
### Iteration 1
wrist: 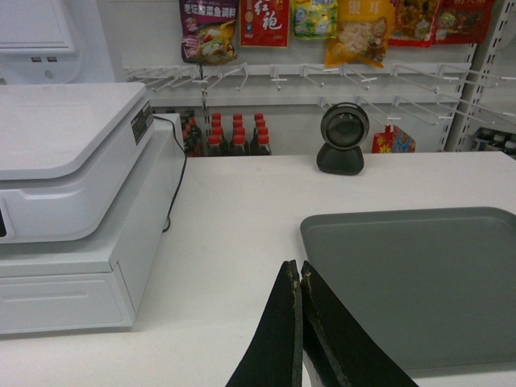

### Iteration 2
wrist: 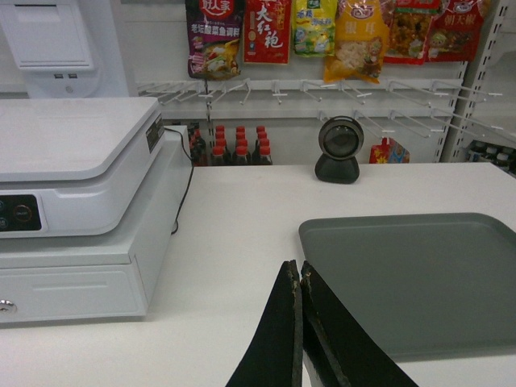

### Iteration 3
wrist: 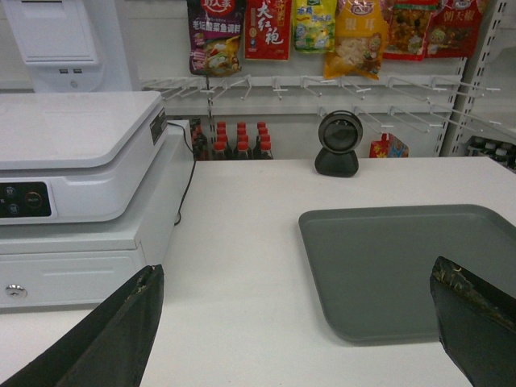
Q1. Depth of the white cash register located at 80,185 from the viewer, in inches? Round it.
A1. 12 in

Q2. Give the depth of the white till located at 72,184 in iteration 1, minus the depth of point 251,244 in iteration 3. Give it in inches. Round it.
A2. -9 in

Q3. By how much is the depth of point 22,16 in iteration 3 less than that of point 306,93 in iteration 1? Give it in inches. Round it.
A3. 22 in

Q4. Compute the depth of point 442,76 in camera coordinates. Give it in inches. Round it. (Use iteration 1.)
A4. 43 in

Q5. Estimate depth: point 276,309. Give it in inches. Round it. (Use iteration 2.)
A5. 3 in

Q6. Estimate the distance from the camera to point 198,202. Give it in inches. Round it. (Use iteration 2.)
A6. 24 in

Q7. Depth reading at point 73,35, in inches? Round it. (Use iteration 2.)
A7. 20 in

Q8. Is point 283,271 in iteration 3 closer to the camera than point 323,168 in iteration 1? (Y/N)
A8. Y

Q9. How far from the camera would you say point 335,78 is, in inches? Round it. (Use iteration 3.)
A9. 43 in

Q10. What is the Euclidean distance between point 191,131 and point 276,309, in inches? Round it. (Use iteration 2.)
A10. 41 in

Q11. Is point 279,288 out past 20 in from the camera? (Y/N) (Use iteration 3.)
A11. N

